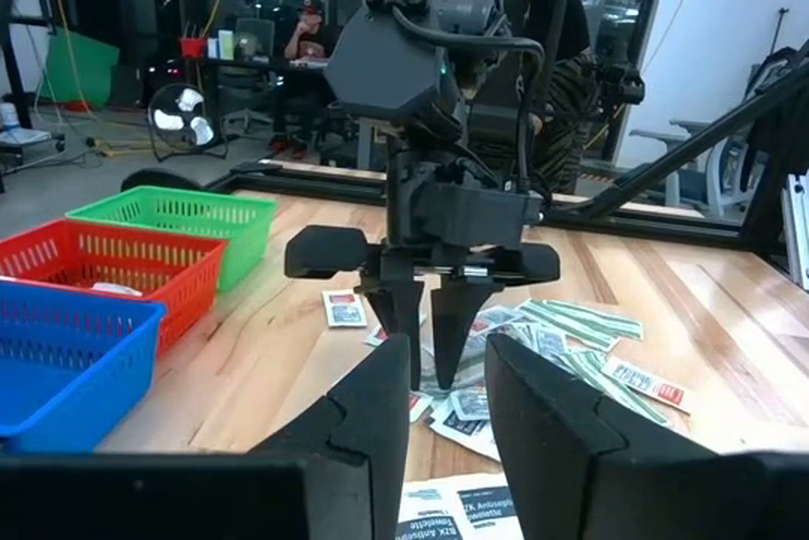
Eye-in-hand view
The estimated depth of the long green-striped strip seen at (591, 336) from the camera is 41.5 cm.
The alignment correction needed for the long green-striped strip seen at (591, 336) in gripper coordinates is 14.7 cm right and 13.6 cm down.
